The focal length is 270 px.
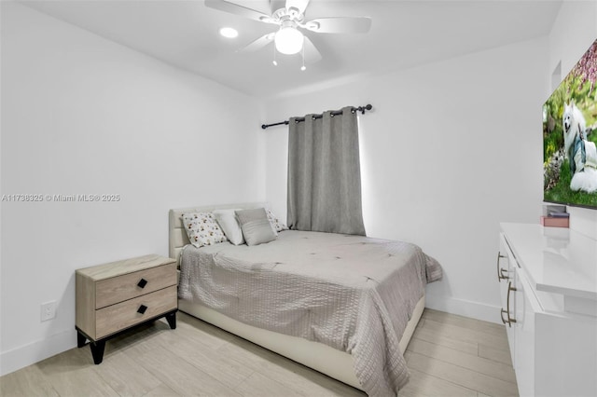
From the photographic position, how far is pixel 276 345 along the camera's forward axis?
195 centimetres

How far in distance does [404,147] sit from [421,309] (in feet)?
5.46

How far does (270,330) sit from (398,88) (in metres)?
2.73

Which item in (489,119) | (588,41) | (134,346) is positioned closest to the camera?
(588,41)

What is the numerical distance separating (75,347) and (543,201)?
3916mm

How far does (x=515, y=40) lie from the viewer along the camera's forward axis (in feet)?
7.68

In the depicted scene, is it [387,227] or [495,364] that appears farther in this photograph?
[387,227]

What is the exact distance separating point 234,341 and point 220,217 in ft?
3.98

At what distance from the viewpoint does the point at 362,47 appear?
8.08 feet

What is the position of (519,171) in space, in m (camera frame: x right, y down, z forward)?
(1.96, -0.24, 2.38)

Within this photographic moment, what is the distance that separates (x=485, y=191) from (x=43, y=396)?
3625mm

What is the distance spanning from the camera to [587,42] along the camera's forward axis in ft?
4.77

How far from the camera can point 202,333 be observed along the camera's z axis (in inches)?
91.2

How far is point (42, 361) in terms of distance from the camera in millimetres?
1938

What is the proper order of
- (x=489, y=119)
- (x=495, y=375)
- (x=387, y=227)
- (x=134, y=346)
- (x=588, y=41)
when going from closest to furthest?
(x=588, y=41) < (x=495, y=375) < (x=134, y=346) < (x=489, y=119) < (x=387, y=227)

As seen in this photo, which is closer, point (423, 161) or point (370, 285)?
point (370, 285)

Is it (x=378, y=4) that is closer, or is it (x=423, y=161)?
(x=378, y=4)

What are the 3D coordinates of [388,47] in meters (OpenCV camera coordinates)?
(0.83, -1.38, 2.47)

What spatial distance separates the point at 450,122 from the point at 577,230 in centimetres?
146

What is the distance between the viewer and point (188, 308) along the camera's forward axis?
259 centimetres

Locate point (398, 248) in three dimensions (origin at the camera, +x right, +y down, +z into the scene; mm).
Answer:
(915, 455, 2453)

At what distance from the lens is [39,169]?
6.44 ft

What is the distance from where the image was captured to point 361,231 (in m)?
3.12
